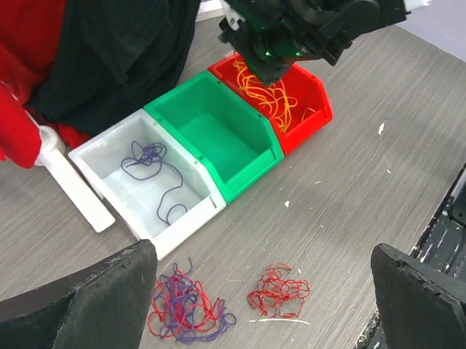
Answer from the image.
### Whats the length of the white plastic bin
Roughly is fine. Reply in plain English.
It comes to about 18 cm.

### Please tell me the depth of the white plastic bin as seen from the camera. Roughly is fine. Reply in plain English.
54 cm.

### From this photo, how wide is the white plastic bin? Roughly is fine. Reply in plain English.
I'd estimate 12 cm.

